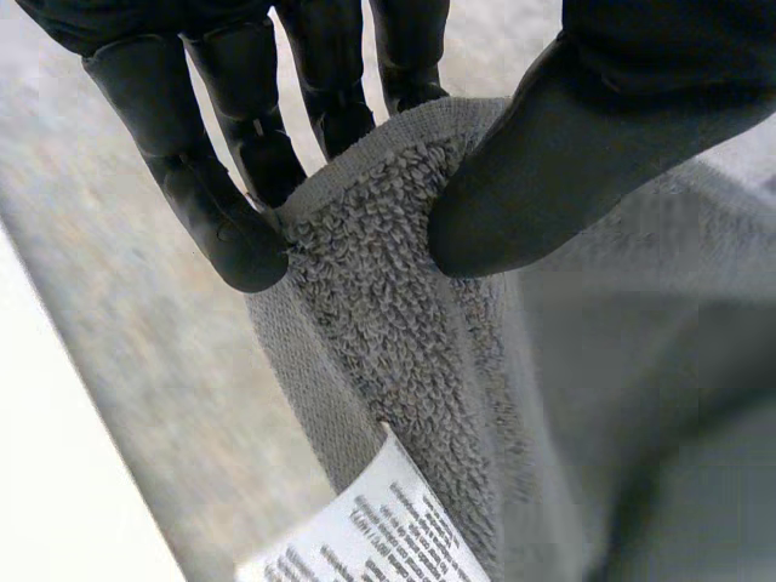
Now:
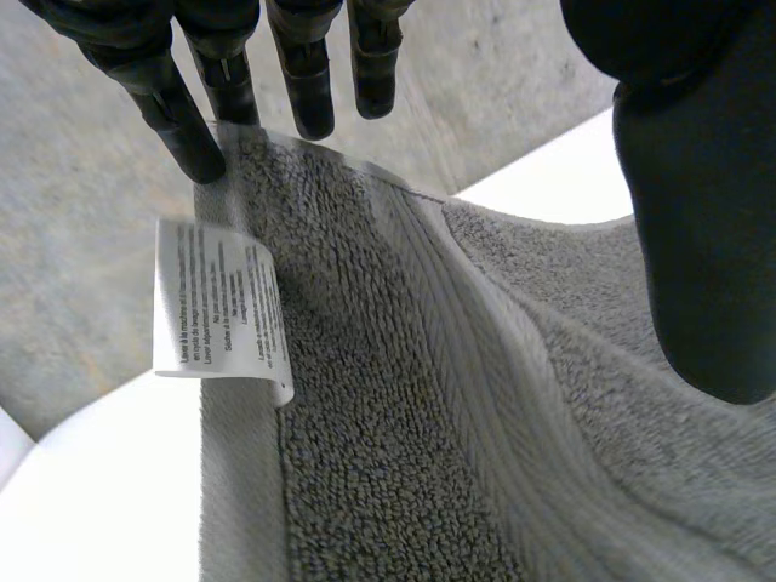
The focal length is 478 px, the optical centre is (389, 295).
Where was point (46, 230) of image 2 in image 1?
[262, 453]
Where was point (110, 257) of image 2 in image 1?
[309, 475]
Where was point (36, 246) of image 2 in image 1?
[253, 467]
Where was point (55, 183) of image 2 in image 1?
[272, 412]
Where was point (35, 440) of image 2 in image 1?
out of view
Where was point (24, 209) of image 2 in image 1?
[248, 435]
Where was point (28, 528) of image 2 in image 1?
out of view
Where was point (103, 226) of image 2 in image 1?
[305, 447]
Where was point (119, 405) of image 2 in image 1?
out of view
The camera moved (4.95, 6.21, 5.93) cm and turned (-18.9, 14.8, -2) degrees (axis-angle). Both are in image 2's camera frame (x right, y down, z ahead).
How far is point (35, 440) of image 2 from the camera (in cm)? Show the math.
Match in image 1: out of view, so can't triangulate
Depth by eye ≈ 51.5 cm
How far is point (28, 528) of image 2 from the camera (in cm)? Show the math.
Match in image 1: out of view, so can't triangulate
Depth by eye ≈ 33.7 cm
